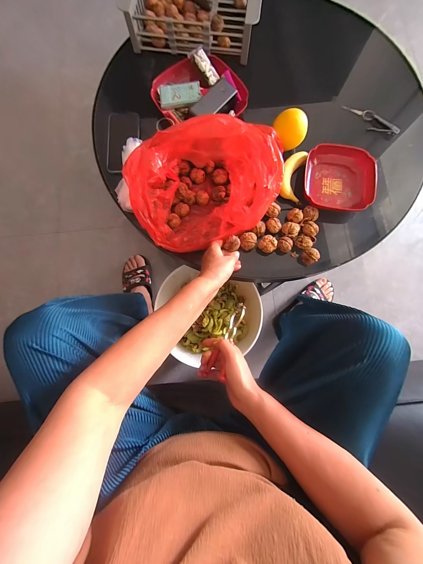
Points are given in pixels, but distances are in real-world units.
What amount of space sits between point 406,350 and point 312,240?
276mm

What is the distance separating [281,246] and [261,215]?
0.307ft

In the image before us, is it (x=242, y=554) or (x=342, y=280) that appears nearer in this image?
(x=242, y=554)

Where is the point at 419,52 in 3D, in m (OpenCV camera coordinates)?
(0.959, -1.061, 1.081)

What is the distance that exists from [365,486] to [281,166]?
0.532m

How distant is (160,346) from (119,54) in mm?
821

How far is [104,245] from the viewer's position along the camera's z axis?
948 millimetres

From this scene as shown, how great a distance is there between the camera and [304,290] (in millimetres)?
849

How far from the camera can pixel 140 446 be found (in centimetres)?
38.7

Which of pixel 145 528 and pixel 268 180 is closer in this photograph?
pixel 145 528

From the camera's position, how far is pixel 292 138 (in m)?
0.558

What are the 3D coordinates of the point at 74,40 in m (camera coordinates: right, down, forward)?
(-0.749, -1.320, 1.281)

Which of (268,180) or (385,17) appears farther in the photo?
(385,17)

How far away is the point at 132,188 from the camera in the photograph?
0.477 m

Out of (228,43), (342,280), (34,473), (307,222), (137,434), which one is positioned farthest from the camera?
(342,280)

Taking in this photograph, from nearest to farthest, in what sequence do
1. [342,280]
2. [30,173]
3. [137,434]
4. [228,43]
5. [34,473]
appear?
[34,473] → [137,434] → [228,43] → [342,280] → [30,173]

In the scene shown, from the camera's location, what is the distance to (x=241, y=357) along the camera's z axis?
416 mm

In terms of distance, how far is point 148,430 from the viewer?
415 millimetres

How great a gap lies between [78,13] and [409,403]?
2.145 meters

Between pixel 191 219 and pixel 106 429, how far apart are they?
1.451 ft

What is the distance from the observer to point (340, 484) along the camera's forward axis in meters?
0.302

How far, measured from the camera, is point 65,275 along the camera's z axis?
923 millimetres

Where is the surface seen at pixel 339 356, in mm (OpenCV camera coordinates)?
(203, 118, 372)
